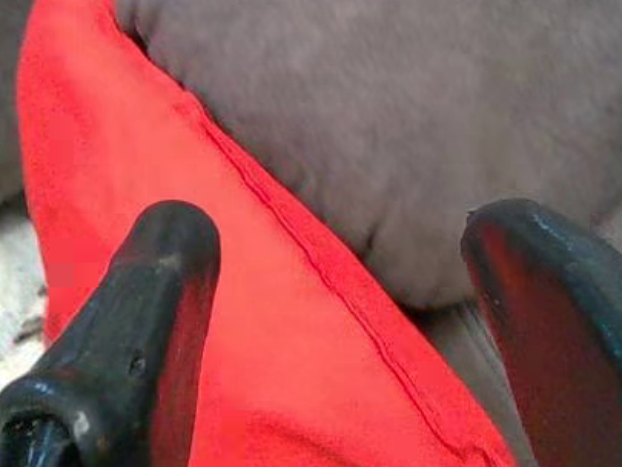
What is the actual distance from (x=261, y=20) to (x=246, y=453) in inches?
7.00

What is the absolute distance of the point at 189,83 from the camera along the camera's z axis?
11.49 inches

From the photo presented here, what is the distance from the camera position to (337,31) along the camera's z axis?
0.257 meters

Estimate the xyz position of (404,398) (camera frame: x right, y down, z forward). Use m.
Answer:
(0.029, 0.051, 0.203)

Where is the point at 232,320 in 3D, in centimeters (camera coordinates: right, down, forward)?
(-2.9, 3.1, 22.7)

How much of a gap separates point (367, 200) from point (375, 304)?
0.055 m

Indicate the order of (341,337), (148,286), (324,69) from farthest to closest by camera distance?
(324,69)
(341,337)
(148,286)

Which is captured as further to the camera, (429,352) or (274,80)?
(274,80)

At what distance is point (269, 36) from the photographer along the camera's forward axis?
0.871 ft

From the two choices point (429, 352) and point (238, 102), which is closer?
point (429, 352)

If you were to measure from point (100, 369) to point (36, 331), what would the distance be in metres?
0.889

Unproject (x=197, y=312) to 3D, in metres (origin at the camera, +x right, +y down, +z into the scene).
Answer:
(-0.015, 0.010, 0.082)

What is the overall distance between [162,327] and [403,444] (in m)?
0.153

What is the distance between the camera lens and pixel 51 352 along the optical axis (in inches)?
2.46

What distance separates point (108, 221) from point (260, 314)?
0.090 meters

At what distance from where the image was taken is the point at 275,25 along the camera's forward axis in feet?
0.867

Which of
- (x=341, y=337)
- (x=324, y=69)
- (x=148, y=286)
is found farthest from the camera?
(x=324, y=69)

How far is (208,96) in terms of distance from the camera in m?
0.285

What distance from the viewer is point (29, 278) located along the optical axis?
36.12 inches

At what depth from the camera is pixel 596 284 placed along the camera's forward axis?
0.075 metres

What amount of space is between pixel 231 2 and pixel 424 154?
0.111 metres

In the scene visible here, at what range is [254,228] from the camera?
0.234 m

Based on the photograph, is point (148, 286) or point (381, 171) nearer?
point (148, 286)
